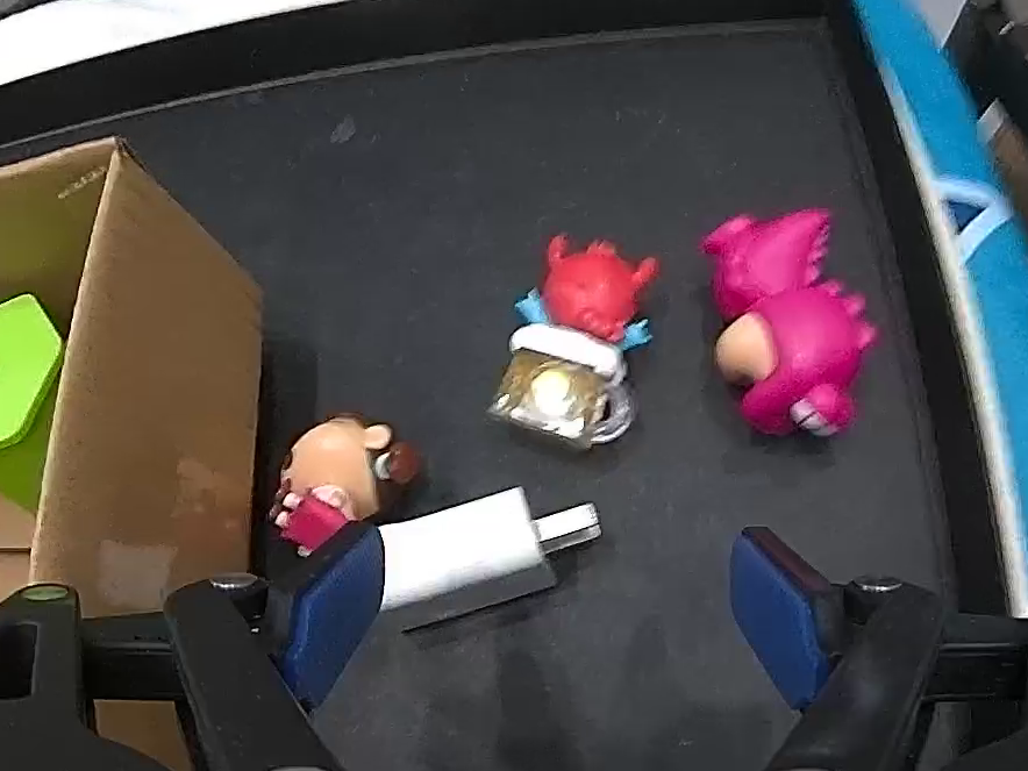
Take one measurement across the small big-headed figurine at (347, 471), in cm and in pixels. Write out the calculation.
True span ≈ 4.0 cm
Edge pixels: (274, 509), (404, 442)
Apparent span = sqrt((404 - 274)^2 + (509 - 442)^2) = 146 px
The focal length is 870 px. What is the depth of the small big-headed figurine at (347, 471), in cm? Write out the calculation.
Distance = focal length * true span / apparent span = 870 * 4.0 / 146 = 23.8 cm
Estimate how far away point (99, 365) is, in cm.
17.5
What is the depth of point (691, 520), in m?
0.241
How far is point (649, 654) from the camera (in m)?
0.225
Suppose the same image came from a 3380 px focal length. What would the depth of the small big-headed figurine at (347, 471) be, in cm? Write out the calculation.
Distance = focal length * true span / apparent span = 3380 * 4.0 / 146 = 92.6 cm
